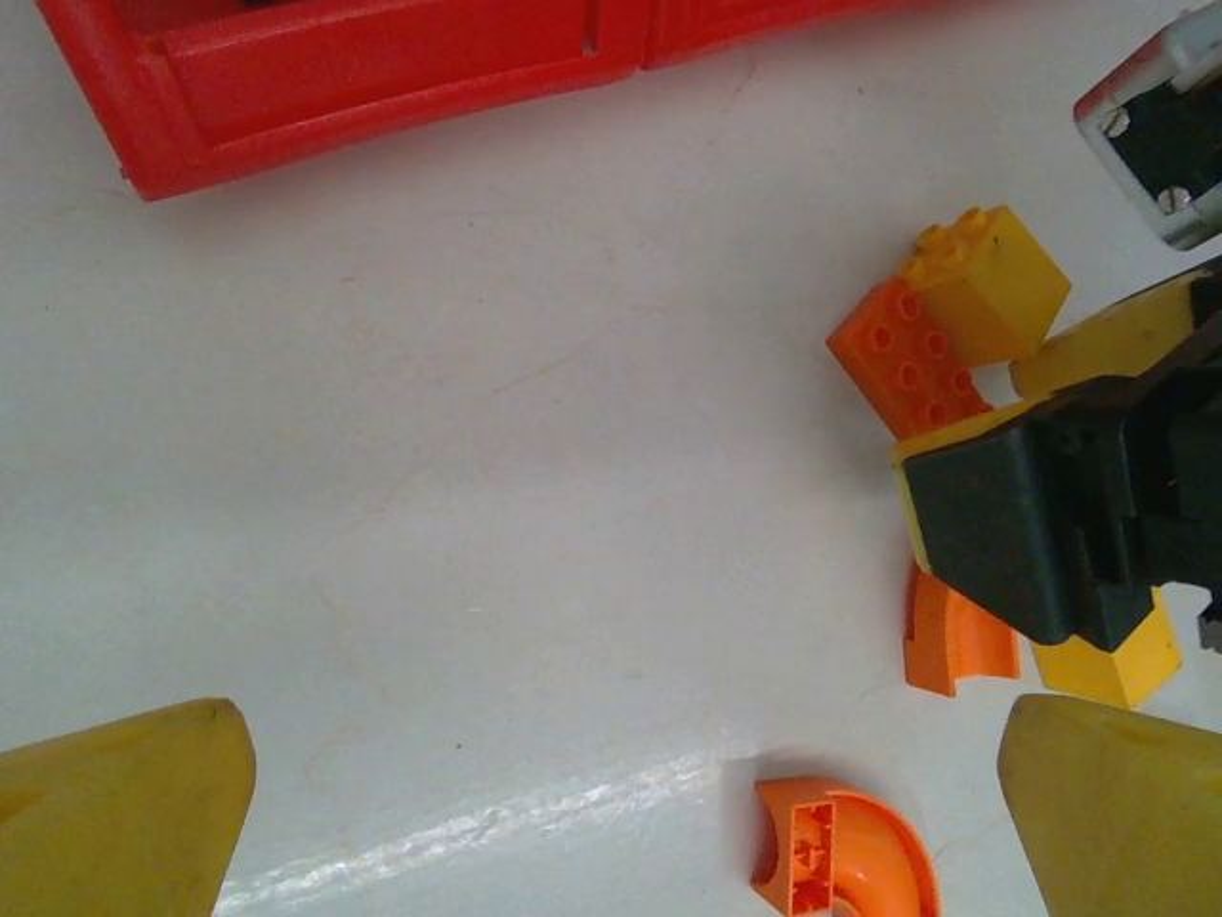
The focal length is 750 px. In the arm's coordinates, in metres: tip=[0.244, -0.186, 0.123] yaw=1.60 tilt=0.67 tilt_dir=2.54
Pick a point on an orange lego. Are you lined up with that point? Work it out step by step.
Orange lego: at (957, 640)
Spot straight below the gripper: (444, 627)
Offset right in the image ≈ 0.163 m
Offset up in the image ≈ -0.015 m
Image right, in the arm's axes = (cos(yaw), sin(yaw)) = (cos(1.60), sin(1.60)) = (-0.029, 1.000)
Image up, in the arm's axes = (-sin(yaw), cos(yaw)) = (-1.000, -0.029)
Move = offset right * image right + offset up * image up = 0.163 * (-0.029, 1.000) + (-0.015) * (-1.000, -0.029) = (0.010, 0.163) m
New position = tip + move = (0.244, -0.186) + (0.010, 0.163) = (0.254, -0.023) m
Length of the move = sqrt(0.010^2 + 0.163^2) = 0.163 m
Lined up (within 0.02 m)? 0.163 >= 0.02, so no
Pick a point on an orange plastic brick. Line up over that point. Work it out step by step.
Orange plastic brick: at (888, 344)
Spot straight below the gripper: (444, 627)
Offset right in the image ≈ 0.135 m
Offset up in the image ≈ 0.080 m
Image right, in the arm's axes = (cos(yaw), sin(yaw)) = (cos(1.60), sin(1.60)) = (-0.029, 1.000)
Image up, in the arm's axes = (-sin(yaw), cos(yaw)) = (-1.000, -0.029)
Move = offset right * image right + offset up * image up = 0.135 * (-0.029, 1.000) + 0.080 * (-1.000, -0.029) = (-0.084, 0.133) m
New position = tip + move = (0.244, -0.186) + (-0.084, 0.133) = (0.160, -0.053) m
Length of the move = sqrt((-0.084)^2 + 0.133^2) = 0.157 m
Lined up before moving (within 0.02 m)? 0.157 >= 0.02, so no
